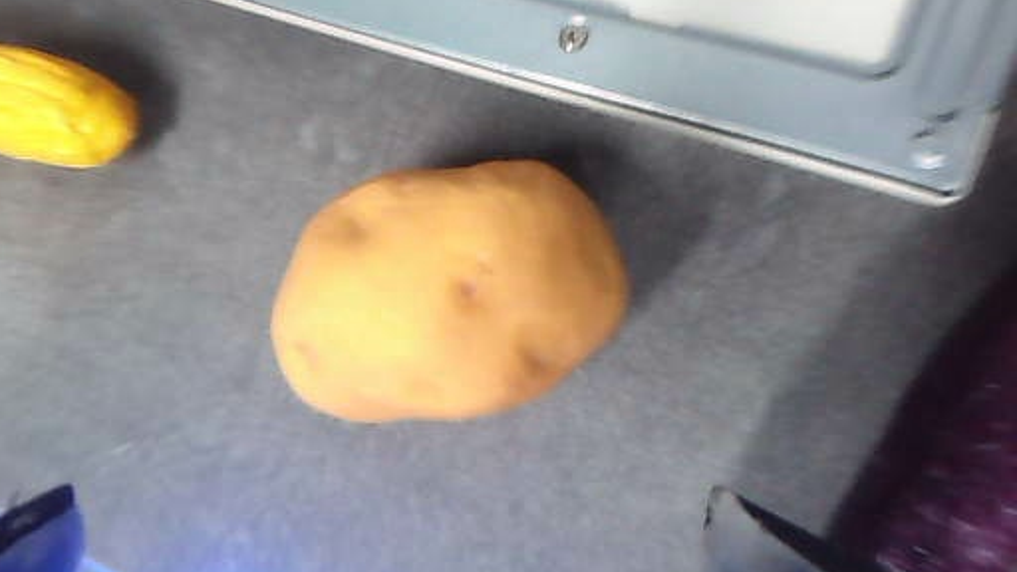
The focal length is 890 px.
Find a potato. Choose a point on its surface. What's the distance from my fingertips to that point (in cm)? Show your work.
Where the fingertips would meet: pixel (396, 509), depth ≈ 13.4 cm
Potato: pixel (453, 292), depth ≈ 19.9 cm
Ahead = object depth − fingertip depth = 19.9 − 13.4 = 6.5 cm
Right of the fingertips ≈ 1.3 cm
Down from the fingertips ≈ -3.6 cm
Straight-line distance = √(ahead² + right² + down²) = √(6.5² + 1.3² + (-3.6)²) = 7.5 cm
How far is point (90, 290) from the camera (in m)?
0.305
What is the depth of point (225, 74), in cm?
28.4
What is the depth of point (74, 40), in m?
0.304
